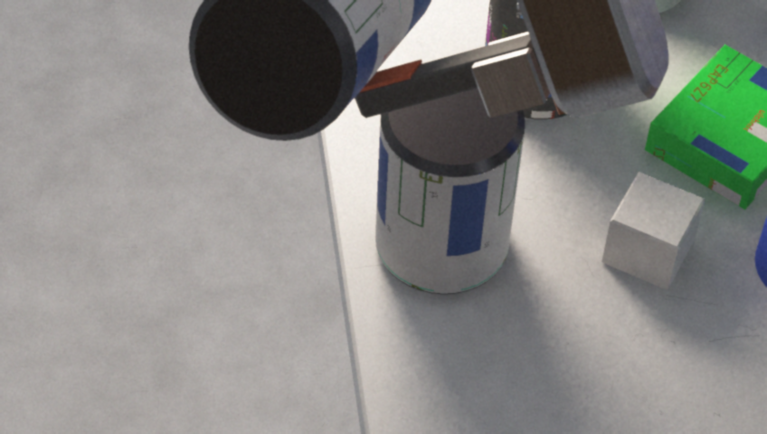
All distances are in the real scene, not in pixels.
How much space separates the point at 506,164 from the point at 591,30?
10.20 inches

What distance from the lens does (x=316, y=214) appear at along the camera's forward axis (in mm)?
1914

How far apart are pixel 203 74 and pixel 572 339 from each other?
1.192ft

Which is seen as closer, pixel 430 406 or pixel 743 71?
pixel 430 406

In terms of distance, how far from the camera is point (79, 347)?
180.6cm

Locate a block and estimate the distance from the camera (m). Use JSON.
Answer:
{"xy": [652, 231], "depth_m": 0.991}

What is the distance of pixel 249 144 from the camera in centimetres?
196.9

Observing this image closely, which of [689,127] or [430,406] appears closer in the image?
[430,406]

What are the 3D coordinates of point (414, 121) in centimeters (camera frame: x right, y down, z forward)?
(1.6, -4.8, 94.0)

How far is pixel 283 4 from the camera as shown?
0.674 meters

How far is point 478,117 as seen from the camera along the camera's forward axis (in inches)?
37.13

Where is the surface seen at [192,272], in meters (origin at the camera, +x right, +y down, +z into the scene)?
(-0.192, 0.056, 1.864)

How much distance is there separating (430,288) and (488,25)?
162 mm

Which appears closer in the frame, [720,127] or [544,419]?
[544,419]

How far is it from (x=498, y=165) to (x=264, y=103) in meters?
0.258

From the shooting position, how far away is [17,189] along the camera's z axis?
1923 mm

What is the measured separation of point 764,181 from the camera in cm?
105.2

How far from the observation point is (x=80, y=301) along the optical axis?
1839 millimetres
